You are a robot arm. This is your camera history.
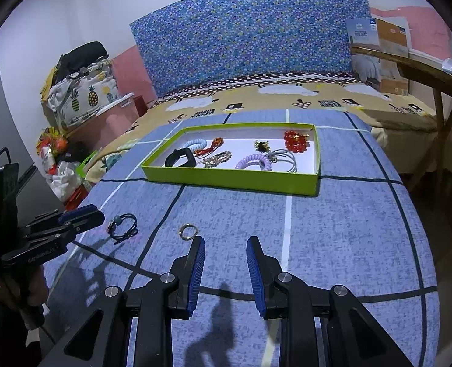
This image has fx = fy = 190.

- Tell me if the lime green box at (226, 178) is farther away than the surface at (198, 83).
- no
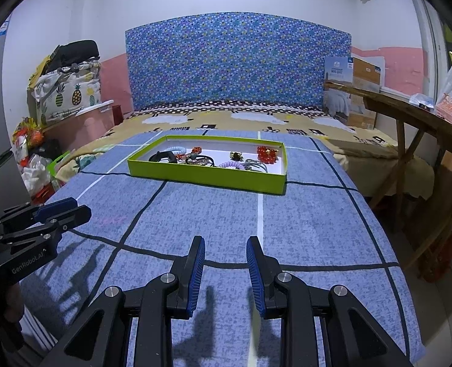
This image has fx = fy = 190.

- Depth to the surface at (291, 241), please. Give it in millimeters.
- The distance between the lens and the surface at (291, 241) is 193 mm.
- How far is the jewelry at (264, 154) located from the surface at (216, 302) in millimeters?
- Measured in 3D, the distance from the jewelry at (264, 154) to the surface at (216, 302) is 294 mm.
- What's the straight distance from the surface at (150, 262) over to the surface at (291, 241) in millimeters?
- The distance from the surface at (150, 262) to the surface at (291, 241) is 153 mm.
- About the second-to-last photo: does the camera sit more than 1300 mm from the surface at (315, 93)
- no
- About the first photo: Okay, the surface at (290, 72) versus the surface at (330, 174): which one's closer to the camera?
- From the camera's viewpoint, the closer of the surface at (290, 72) and the surface at (330, 174) is the surface at (330, 174).
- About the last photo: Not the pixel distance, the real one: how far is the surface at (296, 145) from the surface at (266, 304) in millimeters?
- Between the surface at (296, 145) and the surface at (266, 304), the distance is 446 mm.
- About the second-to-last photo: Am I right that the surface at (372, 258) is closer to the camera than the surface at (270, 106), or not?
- yes
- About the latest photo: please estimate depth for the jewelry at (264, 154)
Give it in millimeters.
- The depth of the jewelry at (264, 154) is 367 mm.
